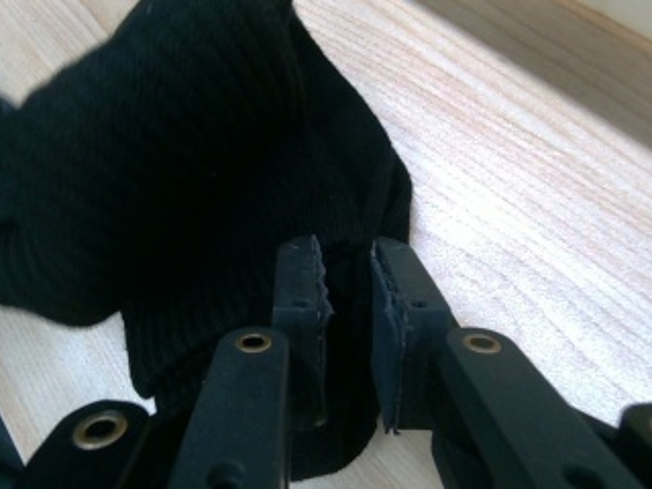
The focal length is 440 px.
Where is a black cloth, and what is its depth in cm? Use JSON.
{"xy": [196, 149], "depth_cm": 8.1}
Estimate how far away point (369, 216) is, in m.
0.103
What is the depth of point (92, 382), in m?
0.138
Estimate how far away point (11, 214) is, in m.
0.077
